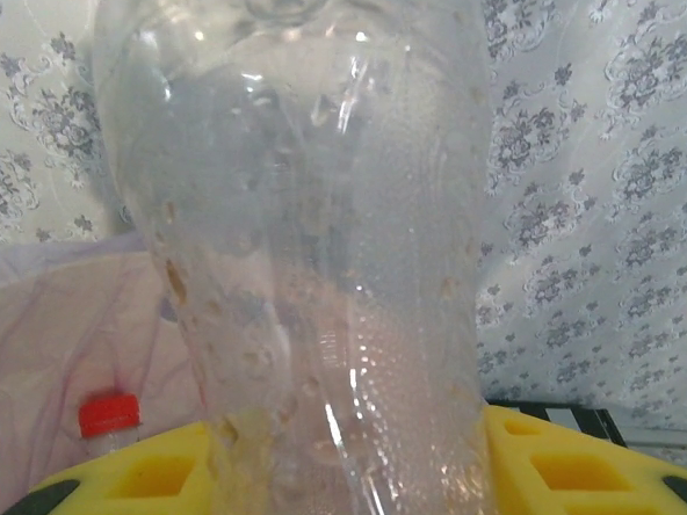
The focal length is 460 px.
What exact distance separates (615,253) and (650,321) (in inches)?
5.63

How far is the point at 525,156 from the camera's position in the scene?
1.050 feet

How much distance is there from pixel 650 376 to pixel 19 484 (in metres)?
0.65

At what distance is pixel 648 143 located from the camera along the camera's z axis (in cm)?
31.7

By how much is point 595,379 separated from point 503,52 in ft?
1.52

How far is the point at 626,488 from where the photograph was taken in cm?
6.0

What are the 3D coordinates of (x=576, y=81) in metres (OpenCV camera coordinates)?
(0.147, -0.111, 0.281)

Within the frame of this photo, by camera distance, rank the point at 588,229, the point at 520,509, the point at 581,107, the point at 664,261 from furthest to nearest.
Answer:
the point at 664,261
the point at 588,229
the point at 581,107
the point at 520,509

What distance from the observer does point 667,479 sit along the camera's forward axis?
5.9 centimetres

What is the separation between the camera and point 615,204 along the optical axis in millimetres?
357

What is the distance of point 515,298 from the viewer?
43.8 cm

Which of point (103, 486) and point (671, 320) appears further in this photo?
point (671, 320)

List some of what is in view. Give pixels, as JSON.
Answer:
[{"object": "clear bottle", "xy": [319, 273]}]

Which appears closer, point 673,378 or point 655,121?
point 655,121

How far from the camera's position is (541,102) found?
29.1 cm

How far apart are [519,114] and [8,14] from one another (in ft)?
0.96

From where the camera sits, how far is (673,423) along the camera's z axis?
0.61 meters

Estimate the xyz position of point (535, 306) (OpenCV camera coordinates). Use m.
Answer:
(0.193, 0.050, 0.450)
